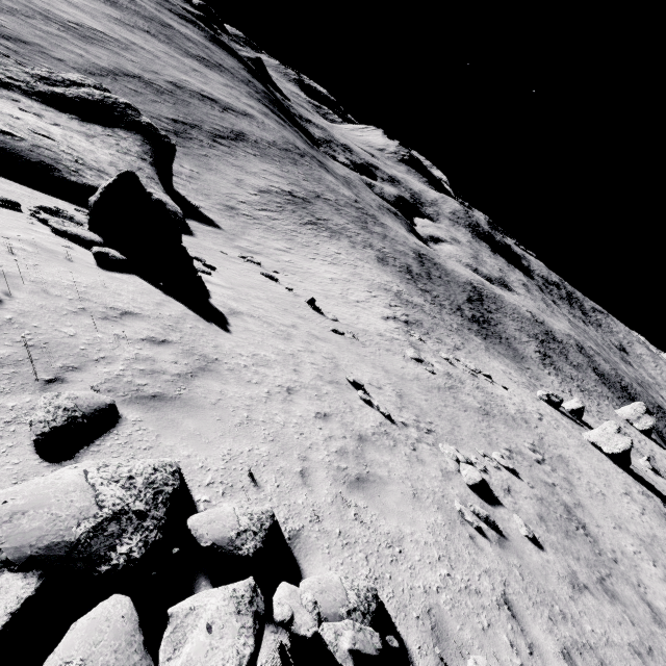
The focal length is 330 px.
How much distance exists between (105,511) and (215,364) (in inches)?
178

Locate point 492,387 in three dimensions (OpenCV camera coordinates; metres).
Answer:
(12.69, 4.34, 26.45)

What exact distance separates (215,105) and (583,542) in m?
87.9

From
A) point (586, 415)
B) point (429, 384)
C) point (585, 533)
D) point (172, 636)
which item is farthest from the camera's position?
point (586, 415)

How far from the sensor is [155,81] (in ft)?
201

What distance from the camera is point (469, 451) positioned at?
1245 cm

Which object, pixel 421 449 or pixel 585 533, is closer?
pixel 421 449

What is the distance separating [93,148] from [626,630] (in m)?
35.9

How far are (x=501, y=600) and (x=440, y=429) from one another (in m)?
7.29

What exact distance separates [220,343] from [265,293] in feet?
29.6

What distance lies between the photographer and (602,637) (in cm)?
672

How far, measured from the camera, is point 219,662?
250 cm

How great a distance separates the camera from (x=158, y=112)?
168 feet

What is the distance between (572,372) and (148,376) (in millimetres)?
90893

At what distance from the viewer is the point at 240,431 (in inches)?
236

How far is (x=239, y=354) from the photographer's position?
28.8ft

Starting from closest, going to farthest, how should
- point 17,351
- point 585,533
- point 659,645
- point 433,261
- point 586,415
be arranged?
point 17,351
point 659,645
point 585,533
point 586,415
point 433,261

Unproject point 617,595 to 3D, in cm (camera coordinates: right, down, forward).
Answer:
(774, 714, 905)

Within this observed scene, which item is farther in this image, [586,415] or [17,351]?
[586,415]

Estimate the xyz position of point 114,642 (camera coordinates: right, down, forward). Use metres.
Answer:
(-1.62, 2.30, 2.48)

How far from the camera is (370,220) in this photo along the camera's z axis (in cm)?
7119

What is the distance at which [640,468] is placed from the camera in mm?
33781

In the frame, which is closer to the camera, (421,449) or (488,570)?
(488,570)
